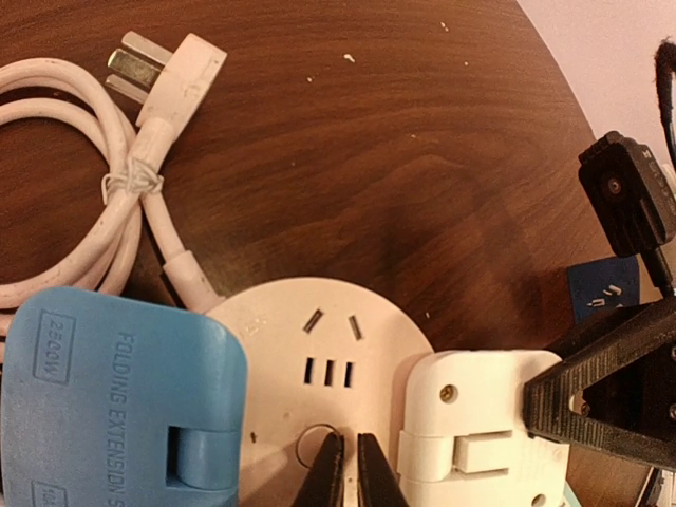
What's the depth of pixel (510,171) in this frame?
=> 21.4 cm
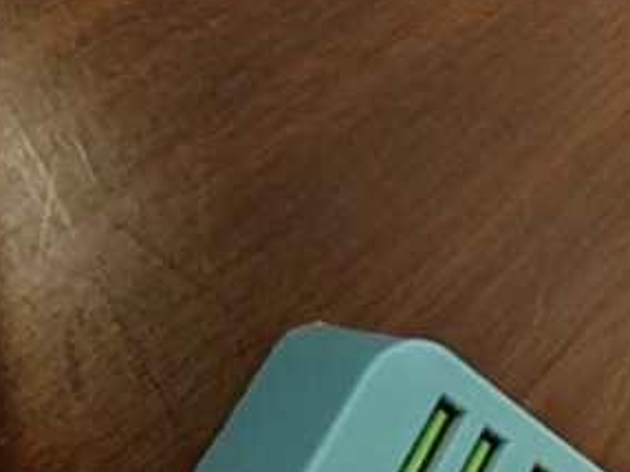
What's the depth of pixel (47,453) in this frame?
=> 10.4 cm
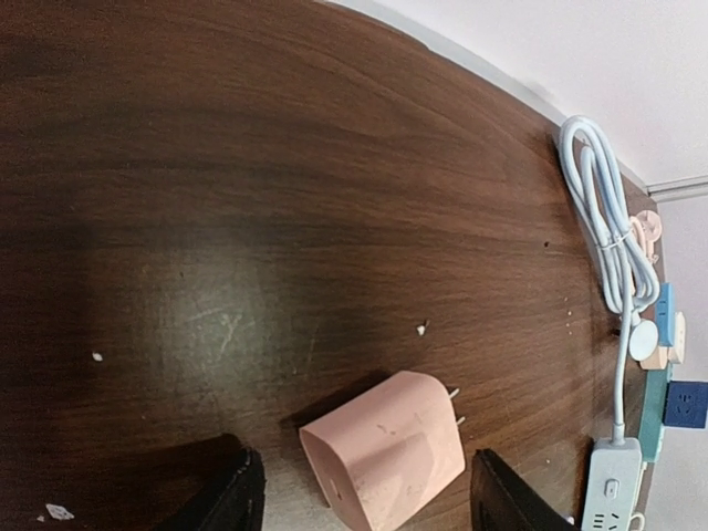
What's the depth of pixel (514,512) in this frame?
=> 6.1 cm
